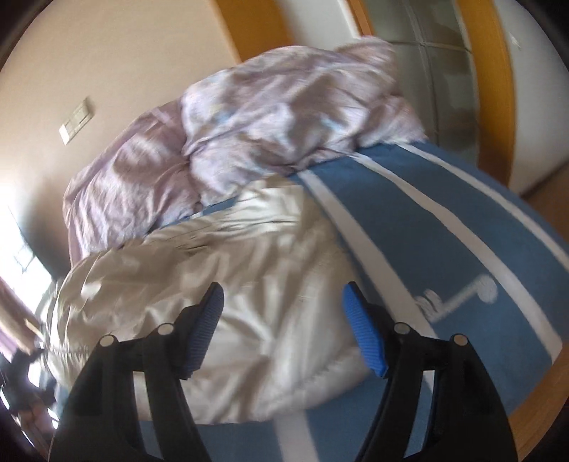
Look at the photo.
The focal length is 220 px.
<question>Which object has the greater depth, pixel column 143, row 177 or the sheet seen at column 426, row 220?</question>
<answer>pixel column 143, row 177</answer>
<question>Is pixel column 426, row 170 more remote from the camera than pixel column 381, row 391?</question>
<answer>yes</answer>
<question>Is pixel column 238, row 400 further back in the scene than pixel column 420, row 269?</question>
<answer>no</answer>
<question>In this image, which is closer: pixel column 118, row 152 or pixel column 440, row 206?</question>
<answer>pixel column 440, row 206</answer>
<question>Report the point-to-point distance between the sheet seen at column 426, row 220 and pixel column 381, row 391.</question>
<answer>about 8.8 in</answer>
